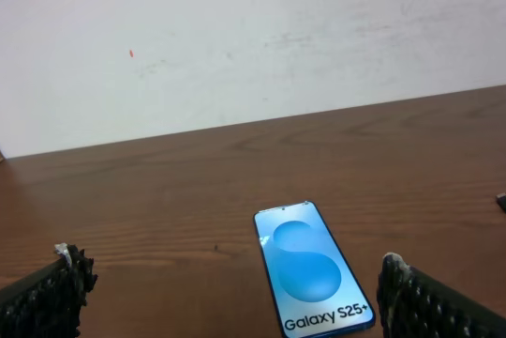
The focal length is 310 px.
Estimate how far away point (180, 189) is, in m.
0.453
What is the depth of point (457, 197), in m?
0.343
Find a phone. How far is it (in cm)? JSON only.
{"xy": [323, 308], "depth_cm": 25.0}
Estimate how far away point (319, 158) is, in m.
0.463
